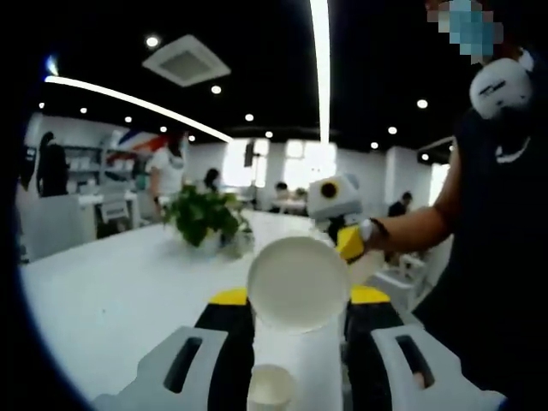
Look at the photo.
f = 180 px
Question: Is the point at 418,103 located more distant from the camera compared to the paper cup seen at 298,282?
A. Yes
B. No
Answer: A

Question: I need to know which of the point at 317,353 and the point at 351,223 is farther from the camera.
A. the point at 351,223
B. the point at 317,353
Answer: B

Question: So how far away from us is the potted plant seen at 202,217 in this picture?
A. 2154mm
B. 649mm
C. 1182mm
D. 356mm
Answer: B

Question: What is the distance between the camera and the point at 327,156?
A. 5371mm
B. 25847mm
C. 11782mm
Answer: A

Question: Determine whether the point at 408,186 is positioned at a distance of less than 6000mm from the camera.
A. Yes
B. No
Answer: A

